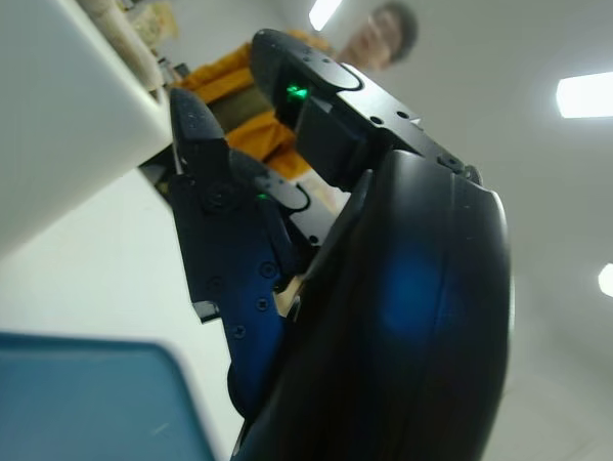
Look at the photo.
Estimate depth: point [120, 429].
~21.7 centimetres

Which is at a greater distance from the camera, point [82, 383] or point [174, 412]?
point [174, 412]

30 centimetres — is point [84, 128] closer than that to the camera? Yes or no?
yes

I need the actual distance from point [219, 406] to point [82, 383], not the on-screen one.
~17.6 centimetres

the camera and point [219, 406] more than 23 centimetres apart? Yes or no?
yes

